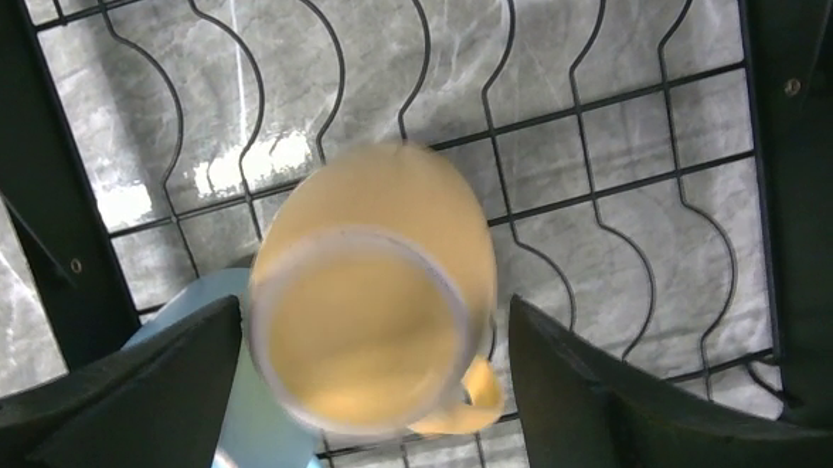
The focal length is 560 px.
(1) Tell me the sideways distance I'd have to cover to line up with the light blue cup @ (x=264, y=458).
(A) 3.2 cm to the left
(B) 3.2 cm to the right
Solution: A
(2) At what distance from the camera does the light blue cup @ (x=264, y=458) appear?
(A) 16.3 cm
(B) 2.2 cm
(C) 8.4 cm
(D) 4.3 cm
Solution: A
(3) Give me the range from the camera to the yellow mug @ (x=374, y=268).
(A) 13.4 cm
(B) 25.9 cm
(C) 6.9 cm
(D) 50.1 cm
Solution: A
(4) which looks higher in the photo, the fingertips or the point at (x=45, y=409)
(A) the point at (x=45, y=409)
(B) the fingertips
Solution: B
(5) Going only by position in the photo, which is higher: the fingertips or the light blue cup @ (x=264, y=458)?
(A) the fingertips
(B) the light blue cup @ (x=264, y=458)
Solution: A
